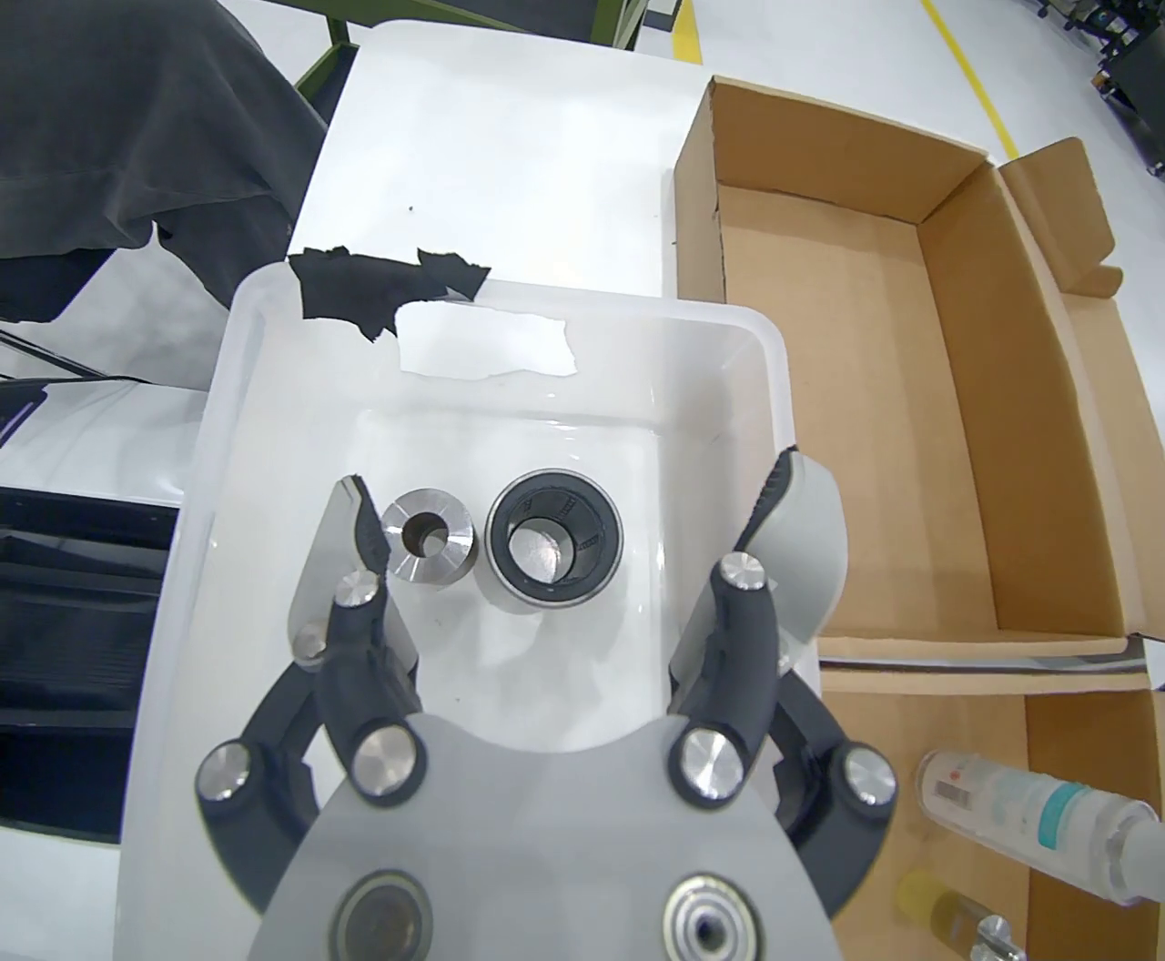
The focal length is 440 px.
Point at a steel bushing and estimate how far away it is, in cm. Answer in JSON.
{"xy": [426, 545], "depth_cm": 18.5}
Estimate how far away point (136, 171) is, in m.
0.297
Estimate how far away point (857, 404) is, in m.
0.274
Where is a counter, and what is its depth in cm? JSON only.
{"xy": [508, 136], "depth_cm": 30.9}
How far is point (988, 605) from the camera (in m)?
0.246
